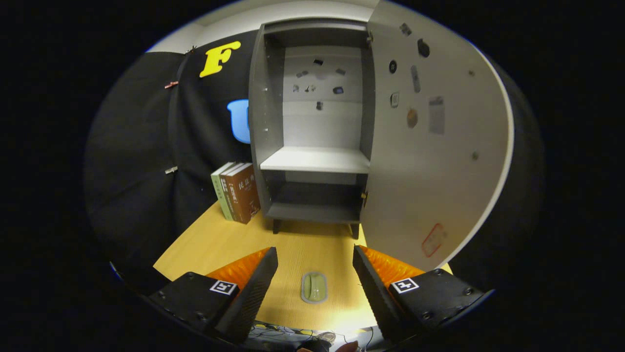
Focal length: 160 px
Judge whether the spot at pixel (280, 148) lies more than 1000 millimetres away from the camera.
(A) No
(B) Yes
A
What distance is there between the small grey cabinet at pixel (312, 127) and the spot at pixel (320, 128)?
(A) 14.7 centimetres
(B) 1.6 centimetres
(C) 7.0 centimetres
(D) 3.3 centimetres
D
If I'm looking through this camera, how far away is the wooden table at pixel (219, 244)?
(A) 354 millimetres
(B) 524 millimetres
B
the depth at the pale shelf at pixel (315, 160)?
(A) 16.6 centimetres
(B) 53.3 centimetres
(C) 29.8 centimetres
B
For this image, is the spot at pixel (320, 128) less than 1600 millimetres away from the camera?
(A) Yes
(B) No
A
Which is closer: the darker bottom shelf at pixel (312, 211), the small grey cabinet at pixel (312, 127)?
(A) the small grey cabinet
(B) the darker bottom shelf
B
